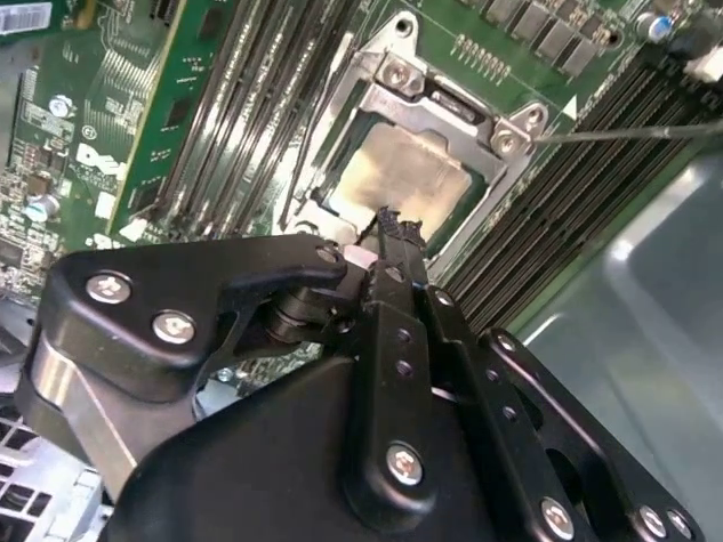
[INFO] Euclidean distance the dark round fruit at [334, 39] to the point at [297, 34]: dark round fruit not visible
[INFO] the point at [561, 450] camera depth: 0.10 m
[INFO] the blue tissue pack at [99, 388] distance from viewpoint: not visible
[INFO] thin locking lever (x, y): [635, 132]
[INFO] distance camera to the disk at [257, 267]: not visible
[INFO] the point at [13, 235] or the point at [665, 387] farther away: the point at [13, 235]
